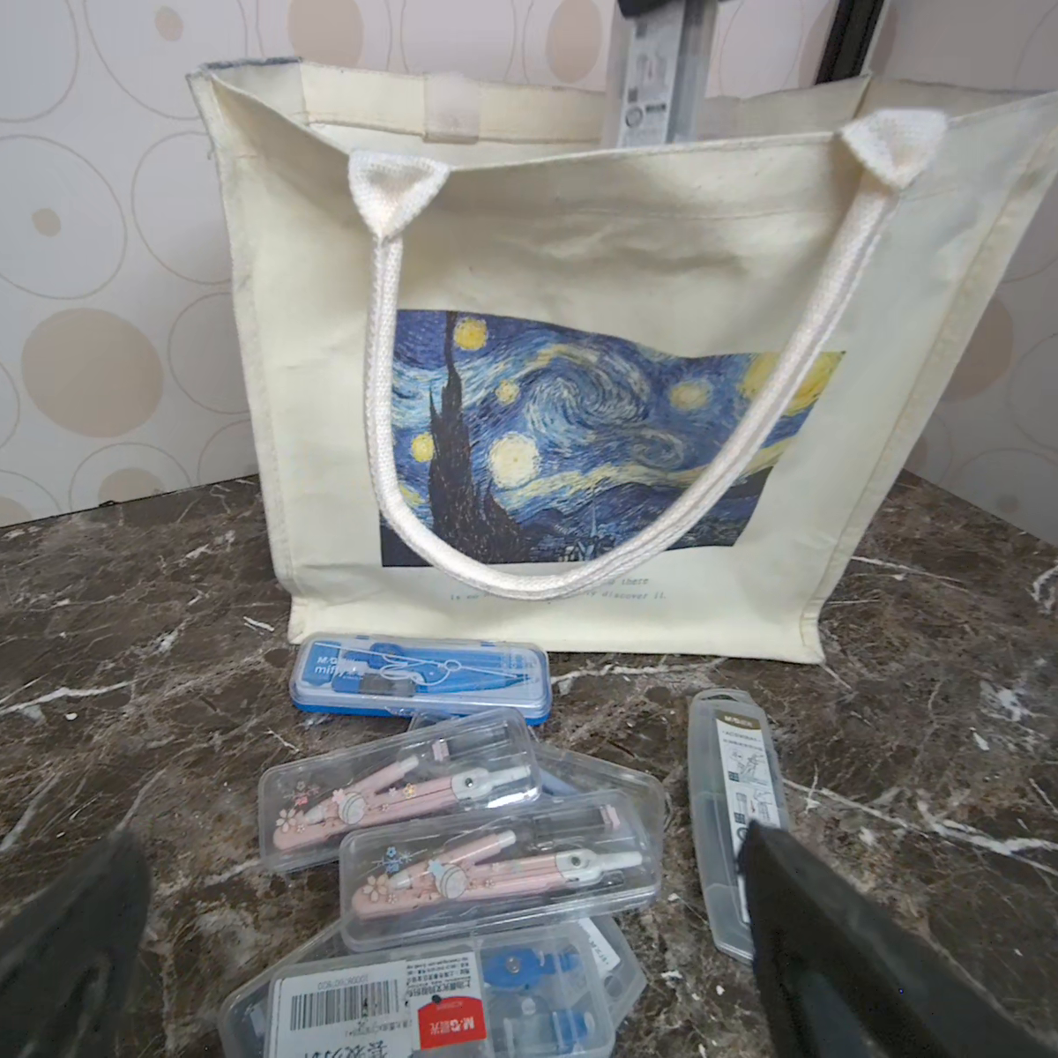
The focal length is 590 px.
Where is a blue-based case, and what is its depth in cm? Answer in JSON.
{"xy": [358, 674], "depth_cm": 36.0}
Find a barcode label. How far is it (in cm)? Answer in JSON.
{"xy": [364, 1001], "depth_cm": 21.7}
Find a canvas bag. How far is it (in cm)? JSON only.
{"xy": [587, 416], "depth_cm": 32.5}
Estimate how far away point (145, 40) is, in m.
0.412
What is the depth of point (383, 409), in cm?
24.2
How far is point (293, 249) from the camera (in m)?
0.263
